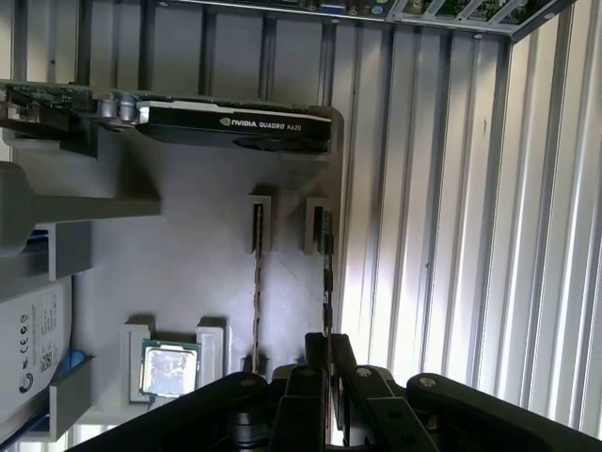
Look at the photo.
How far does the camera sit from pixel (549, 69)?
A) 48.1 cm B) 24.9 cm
B
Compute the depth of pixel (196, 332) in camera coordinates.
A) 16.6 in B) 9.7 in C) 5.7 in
B
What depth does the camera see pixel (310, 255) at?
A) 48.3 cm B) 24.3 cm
B
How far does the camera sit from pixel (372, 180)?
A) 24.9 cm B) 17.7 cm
A
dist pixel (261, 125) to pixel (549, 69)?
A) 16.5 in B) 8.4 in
B
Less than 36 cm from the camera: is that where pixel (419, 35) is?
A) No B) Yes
B
